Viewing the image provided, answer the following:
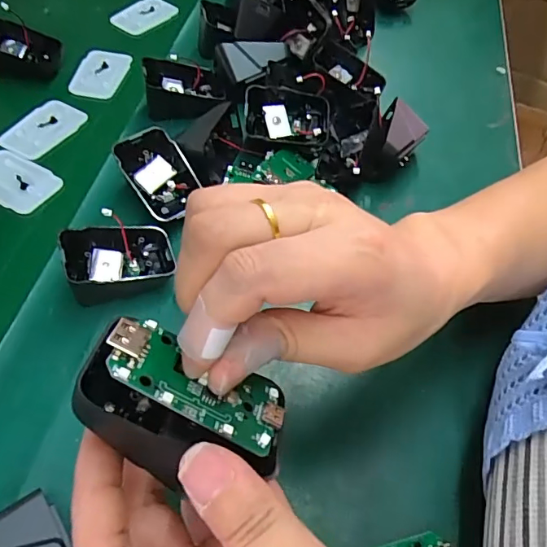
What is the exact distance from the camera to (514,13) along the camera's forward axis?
3.302 feet

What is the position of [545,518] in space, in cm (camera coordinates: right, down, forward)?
(11.0, 9.9, 19.6)

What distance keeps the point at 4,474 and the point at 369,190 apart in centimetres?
31.8

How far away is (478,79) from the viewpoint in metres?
0.50

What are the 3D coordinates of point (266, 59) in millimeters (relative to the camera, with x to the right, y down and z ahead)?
(-6, -186, 422)

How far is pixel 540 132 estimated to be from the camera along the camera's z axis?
79.6 cm

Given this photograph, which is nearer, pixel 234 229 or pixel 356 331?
pixel 234 229

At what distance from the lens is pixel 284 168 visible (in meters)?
0.38

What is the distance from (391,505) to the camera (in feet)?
0.90

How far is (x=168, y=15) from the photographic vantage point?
0.53 m

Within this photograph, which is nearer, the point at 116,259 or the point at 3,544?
the point at 3,544

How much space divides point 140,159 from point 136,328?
0.23m

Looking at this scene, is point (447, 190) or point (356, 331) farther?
point (447, 190)

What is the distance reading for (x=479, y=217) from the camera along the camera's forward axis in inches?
9.59

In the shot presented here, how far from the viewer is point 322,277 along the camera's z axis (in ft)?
0.48

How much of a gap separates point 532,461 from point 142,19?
0.53 m

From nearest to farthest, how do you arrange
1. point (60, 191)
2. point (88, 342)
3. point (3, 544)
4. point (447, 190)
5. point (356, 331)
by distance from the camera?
1. point (356, 331)
2. point (3, 544)
3. point (88, 342)
4. point (60, 191)
5. point (447, 190)

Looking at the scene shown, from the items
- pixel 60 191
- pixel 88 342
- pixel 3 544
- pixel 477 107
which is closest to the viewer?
pixel 3 544

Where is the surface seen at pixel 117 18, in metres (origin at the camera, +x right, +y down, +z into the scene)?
(-0.164, -0.269, 0.512)

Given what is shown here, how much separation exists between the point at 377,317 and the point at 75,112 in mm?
371

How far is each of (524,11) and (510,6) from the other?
3.1 centimetres

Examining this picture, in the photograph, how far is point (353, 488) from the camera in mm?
283

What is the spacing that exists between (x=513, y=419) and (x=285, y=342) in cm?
13.2
